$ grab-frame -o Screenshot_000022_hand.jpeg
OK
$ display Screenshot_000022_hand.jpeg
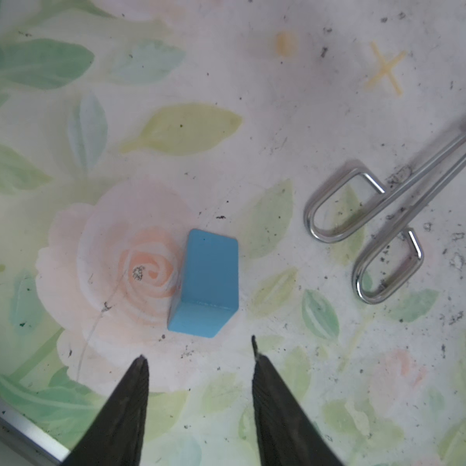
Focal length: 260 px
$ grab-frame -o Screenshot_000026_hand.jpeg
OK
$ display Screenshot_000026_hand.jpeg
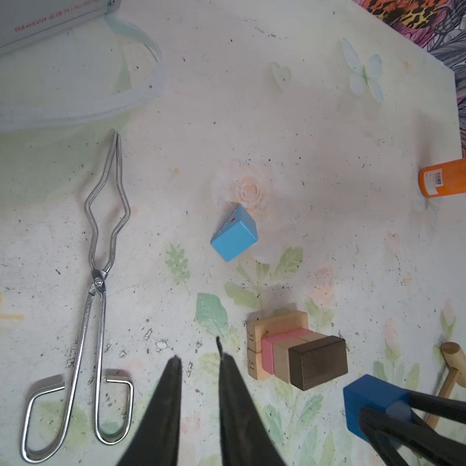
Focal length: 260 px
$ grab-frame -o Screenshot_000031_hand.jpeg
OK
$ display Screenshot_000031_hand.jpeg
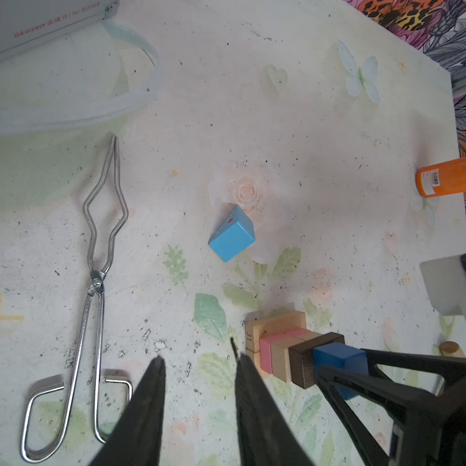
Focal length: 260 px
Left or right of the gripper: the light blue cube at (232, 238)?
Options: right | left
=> right
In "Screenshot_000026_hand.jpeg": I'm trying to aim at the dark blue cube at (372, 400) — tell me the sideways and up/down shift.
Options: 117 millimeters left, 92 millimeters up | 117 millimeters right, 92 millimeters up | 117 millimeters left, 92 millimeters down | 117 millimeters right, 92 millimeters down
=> 117 millimeters right, 92 millimeters down
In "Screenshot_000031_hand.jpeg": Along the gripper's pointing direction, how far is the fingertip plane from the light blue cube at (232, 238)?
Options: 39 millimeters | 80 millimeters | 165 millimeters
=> 165 millimeters
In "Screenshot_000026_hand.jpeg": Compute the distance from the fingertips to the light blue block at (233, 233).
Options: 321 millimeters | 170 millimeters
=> 170 millimeters
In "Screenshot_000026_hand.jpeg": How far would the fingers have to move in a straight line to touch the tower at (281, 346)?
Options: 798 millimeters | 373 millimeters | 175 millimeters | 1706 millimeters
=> 175 millimeters
